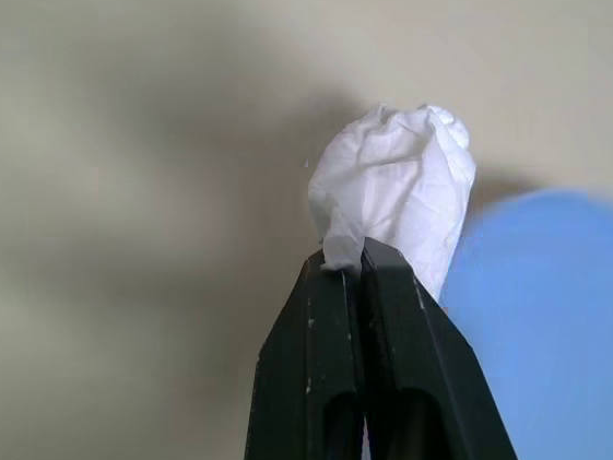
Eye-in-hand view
The real-world distance between the crumpled white tissue seen at (x=397, y=193) and the spot at pixel (x=356, y=338) is approximately 4.2cm.
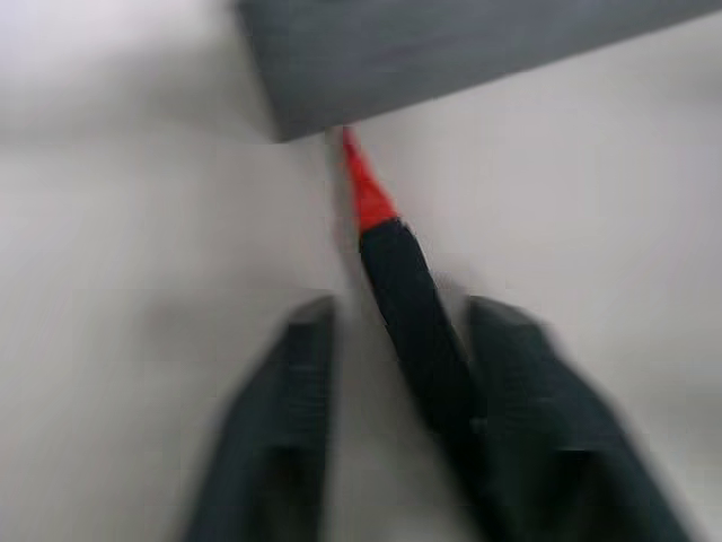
The real-world distance between the spot at pixel (x=416, y=421) and the spot at pixel (x=375, y=296) is approximately 2.9cm.
